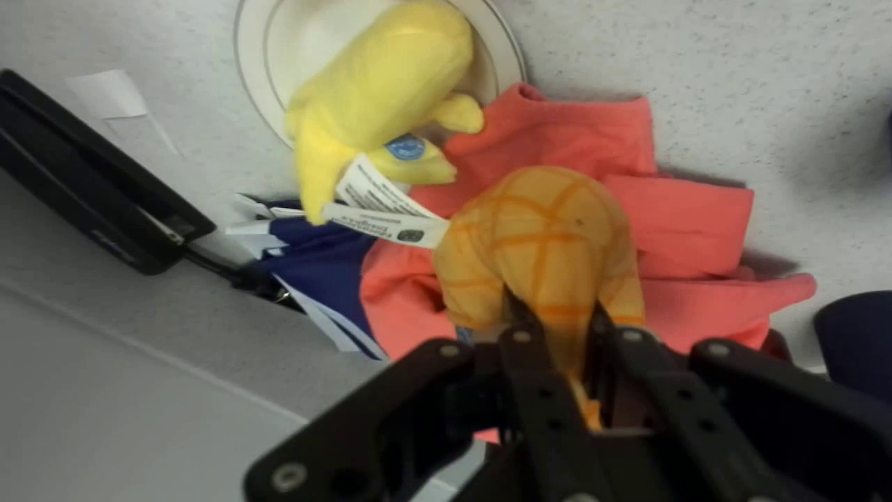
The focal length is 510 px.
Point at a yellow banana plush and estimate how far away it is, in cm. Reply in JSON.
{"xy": [390, 77], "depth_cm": 21.9}
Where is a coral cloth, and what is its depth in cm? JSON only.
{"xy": [697, 230], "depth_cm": 28.7}
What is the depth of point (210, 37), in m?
0.285
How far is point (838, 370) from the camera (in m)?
0.350
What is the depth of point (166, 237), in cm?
39.7
